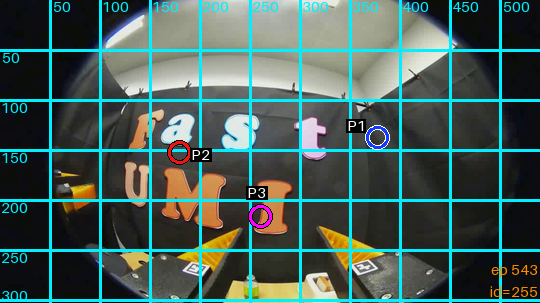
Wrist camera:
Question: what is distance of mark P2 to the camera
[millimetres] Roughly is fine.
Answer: 751 mm

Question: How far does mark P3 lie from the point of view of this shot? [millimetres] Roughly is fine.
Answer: 697 mm

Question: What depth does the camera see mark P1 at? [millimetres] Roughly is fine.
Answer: 933 mm

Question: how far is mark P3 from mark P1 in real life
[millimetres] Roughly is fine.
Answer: 1001 mm

